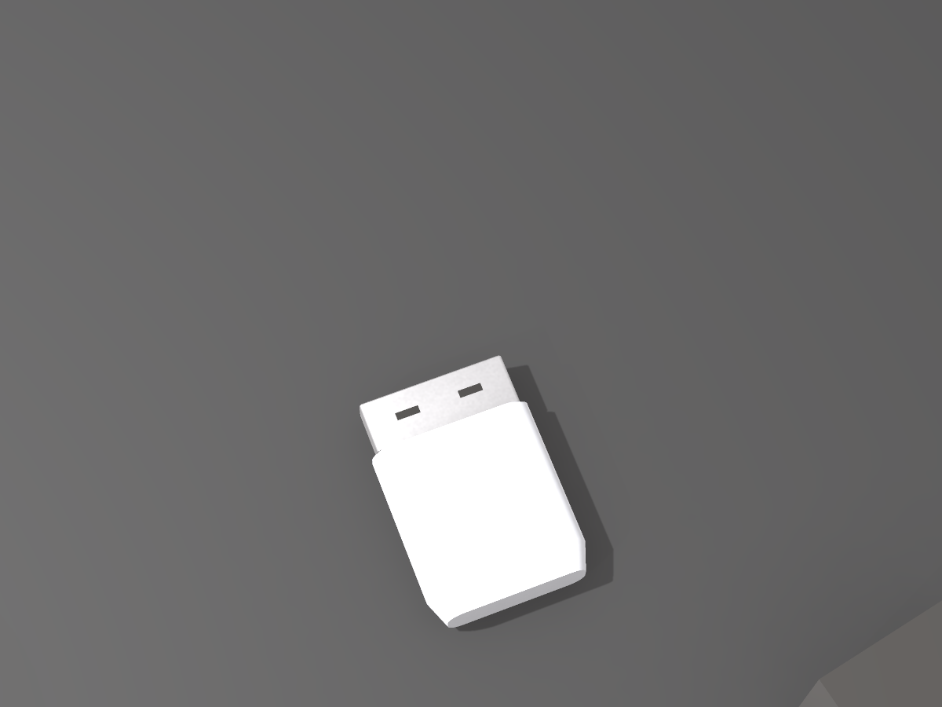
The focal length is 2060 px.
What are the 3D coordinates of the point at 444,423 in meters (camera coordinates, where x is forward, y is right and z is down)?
(0.433, -0.006, 0.015)

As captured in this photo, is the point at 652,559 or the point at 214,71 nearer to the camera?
the point at 652,559

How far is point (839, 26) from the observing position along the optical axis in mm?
480

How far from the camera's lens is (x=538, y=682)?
42.1 centimetres

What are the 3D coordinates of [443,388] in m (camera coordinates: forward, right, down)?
(0.436, -0.006, 0.007)

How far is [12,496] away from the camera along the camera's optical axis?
1.427 ft

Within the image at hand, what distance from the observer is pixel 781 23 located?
0.48 metres

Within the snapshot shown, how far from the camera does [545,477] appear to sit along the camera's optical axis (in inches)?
16.80

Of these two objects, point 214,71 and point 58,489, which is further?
point 214,71

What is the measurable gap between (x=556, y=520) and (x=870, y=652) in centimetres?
7.4

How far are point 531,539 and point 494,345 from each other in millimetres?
49

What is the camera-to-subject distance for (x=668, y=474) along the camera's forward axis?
0.44 m

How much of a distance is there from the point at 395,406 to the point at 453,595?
4.3 centimetres

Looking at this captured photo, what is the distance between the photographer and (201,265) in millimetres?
455

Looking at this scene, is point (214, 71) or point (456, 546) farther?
point (214, 71)

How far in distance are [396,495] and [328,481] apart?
19 millimetres

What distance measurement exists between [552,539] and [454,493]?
0.073 feet

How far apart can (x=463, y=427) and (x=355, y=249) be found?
0.05 meters

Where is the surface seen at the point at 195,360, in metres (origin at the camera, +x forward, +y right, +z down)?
(0.447, -0.060, 0.002)

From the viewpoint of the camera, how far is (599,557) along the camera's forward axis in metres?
0.43

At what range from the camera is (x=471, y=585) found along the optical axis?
0.42m
